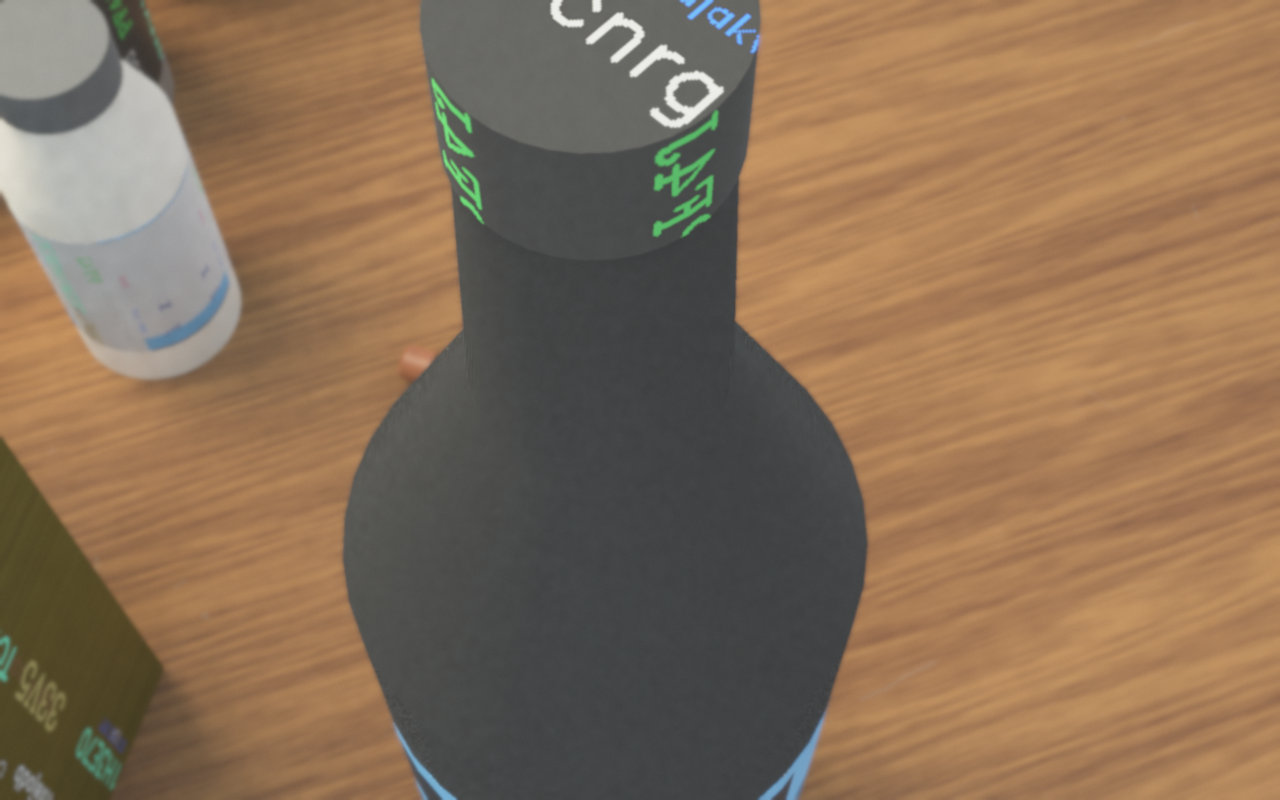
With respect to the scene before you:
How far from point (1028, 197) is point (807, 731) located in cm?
27.5

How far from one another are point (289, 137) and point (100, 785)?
0.637 feet

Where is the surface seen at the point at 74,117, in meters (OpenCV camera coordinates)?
(-0.123, -0.062, 0.392)

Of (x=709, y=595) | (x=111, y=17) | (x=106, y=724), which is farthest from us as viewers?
(x=111, y=17)

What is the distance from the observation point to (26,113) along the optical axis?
1.271 feet

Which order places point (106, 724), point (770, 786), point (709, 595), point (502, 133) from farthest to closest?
point (106, 724)
point (770, 786)
point (709, 595)
point (502, 133)

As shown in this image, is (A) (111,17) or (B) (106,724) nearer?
(B) (106,724)

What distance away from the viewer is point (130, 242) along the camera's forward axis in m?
0.425

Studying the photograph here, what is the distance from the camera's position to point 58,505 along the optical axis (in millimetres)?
464

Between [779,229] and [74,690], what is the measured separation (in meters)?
0.227

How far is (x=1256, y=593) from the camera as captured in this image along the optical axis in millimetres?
454

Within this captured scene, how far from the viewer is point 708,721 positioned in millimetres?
238

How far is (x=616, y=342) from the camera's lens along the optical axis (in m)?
0.180

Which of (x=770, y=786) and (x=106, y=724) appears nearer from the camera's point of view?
(x=770, y=786)

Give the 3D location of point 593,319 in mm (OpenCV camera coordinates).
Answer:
(-5, -8, 176)

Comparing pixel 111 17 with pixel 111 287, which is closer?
pixel 111 287

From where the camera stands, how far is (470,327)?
19.4 cm

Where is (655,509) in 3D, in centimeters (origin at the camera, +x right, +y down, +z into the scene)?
(0.2, 1.3, 21.1)

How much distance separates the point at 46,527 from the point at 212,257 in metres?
0.121

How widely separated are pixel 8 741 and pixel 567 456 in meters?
0.210

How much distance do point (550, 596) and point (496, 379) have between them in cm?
3.6

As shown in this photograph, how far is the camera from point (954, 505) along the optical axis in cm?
46.5

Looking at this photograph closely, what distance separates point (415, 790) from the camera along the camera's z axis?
430mm
